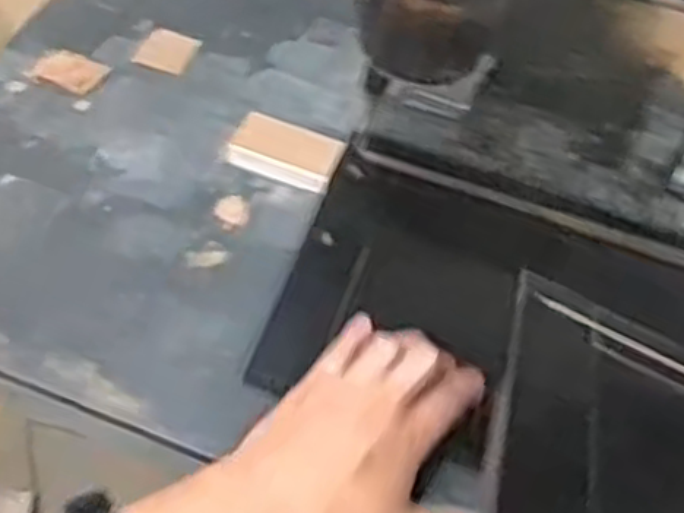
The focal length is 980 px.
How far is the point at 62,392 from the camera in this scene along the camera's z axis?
523 millimetres

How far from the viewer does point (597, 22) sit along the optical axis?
2.685ft

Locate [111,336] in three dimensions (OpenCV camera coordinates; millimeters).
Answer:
(-133, 46, 554)

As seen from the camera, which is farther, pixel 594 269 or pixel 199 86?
pixel 199 86

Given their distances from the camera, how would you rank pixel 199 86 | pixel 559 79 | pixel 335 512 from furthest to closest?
pixel 559 79, pixel 199 86, pixel 335 512

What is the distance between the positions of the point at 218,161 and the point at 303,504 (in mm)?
268

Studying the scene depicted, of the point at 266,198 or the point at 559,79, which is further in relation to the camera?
the point at 559,79

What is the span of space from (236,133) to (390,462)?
262 millimetres

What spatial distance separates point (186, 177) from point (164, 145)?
0.102 feet

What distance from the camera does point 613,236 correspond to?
63.8 centimetres

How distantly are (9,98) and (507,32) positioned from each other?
1.270ft

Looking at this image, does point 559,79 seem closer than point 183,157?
No

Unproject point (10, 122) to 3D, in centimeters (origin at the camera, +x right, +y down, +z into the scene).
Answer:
(-22.4, -9.1, 64.0)

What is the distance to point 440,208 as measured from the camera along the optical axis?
644 mm

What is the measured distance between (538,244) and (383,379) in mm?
171

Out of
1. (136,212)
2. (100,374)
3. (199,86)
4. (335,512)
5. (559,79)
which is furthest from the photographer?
(559,79)

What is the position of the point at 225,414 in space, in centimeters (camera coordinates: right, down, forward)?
(-6.4, 8.6, 53.3)

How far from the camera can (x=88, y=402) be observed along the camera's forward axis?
52.7 cm

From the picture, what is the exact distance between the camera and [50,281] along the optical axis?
1.865ft

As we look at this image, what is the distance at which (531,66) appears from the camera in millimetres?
763

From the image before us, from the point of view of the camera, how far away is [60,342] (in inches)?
21.43

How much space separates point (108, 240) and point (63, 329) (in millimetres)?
72

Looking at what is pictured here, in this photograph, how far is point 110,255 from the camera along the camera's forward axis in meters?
0.59
